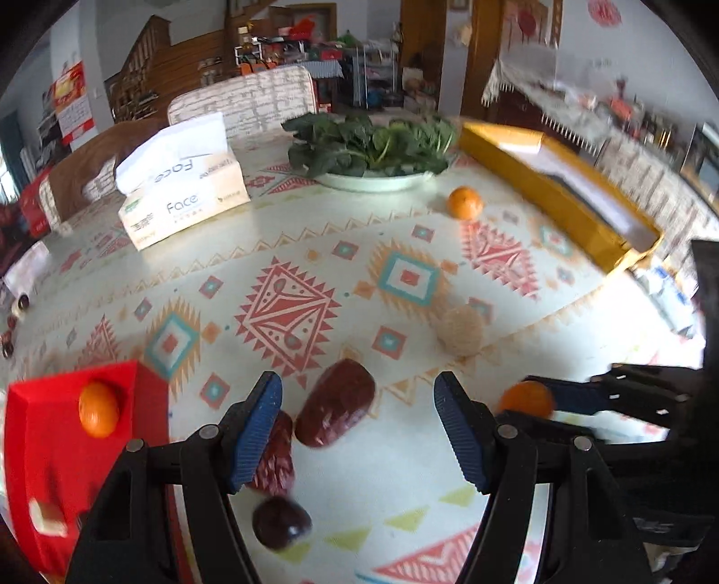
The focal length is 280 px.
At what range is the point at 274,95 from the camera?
0.573 meters

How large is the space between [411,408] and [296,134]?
1.134ft

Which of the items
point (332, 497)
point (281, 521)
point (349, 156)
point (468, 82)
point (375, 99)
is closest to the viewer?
point (281, 521)

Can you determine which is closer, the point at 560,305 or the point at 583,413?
the point at 583,413

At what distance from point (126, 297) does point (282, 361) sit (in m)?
0.181

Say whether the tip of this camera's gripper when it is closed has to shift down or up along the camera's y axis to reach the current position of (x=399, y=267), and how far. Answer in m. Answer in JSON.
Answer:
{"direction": "up", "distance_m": 0.062}

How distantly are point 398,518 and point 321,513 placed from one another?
0.126ft

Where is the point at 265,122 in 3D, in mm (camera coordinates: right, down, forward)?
(-255, -495, 611)

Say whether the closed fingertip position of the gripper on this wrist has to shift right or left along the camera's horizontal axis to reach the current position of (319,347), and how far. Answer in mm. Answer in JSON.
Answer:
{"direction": "left", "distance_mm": 24}

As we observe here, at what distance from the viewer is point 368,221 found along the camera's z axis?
0.810ft

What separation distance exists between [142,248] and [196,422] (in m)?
0.207

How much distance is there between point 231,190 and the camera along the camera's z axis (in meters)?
0.245

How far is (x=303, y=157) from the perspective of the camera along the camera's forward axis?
0.942 ft

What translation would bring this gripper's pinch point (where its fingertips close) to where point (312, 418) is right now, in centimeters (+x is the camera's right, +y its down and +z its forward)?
(-2.1, 1.8, -1.4)

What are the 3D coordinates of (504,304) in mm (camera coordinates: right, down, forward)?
(110, 1, 188)

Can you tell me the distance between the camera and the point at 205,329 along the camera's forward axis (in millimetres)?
175

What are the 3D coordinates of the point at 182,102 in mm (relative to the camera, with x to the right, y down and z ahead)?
(-461, -525, 465)

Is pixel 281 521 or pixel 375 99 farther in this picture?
pixel 375 99

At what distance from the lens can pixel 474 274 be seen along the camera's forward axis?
0.206 m

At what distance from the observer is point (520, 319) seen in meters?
0.180

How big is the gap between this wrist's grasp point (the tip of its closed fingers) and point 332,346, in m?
0.042

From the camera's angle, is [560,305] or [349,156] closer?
[560,305]

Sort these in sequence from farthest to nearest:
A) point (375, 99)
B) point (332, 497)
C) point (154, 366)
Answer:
point (375, 99) → point (154, 366) → point (332, 497)

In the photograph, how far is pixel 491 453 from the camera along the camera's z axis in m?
0.065

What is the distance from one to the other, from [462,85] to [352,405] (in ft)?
9.895

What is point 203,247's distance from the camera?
23.0cm

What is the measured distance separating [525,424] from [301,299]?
15.8 cm
